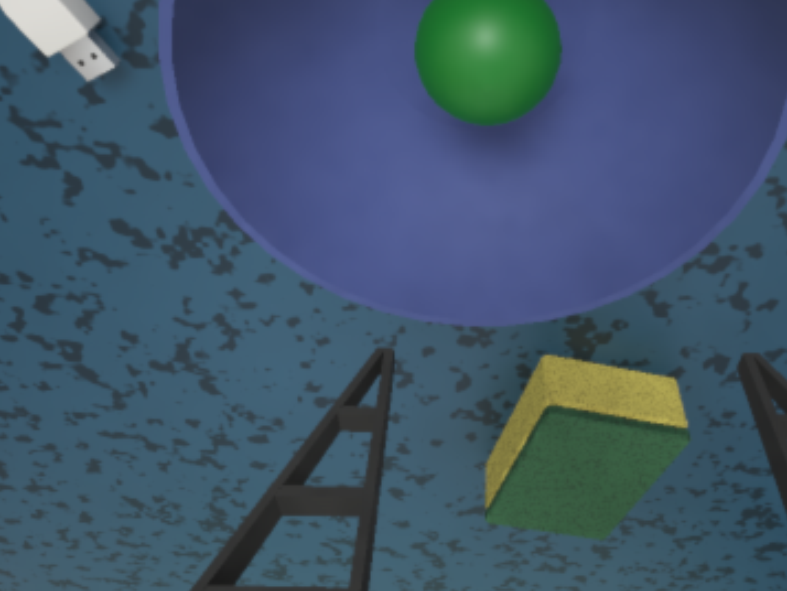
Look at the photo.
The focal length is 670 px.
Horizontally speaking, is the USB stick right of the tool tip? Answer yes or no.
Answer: no
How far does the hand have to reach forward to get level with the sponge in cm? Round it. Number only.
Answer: 9
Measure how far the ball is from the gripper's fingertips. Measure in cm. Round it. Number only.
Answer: 8
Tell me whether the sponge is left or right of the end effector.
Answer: right
